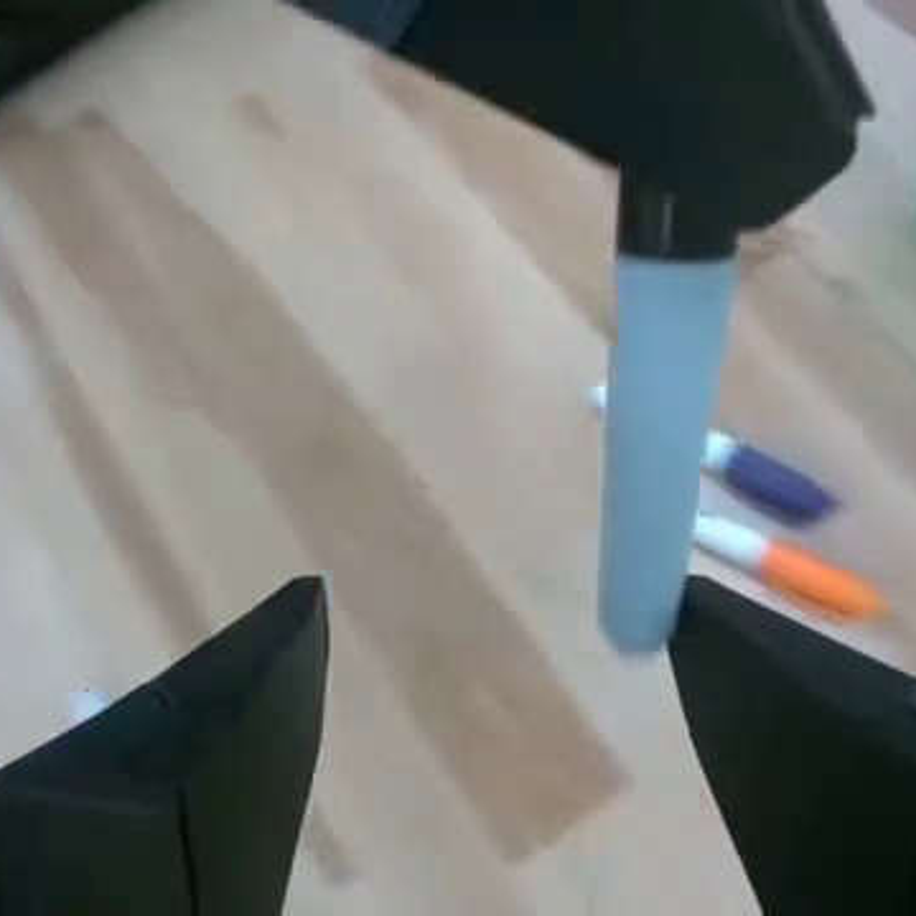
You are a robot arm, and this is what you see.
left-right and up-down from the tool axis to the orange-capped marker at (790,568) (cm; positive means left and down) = -10.8, 6.8
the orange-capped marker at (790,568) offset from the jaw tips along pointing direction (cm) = 13.8
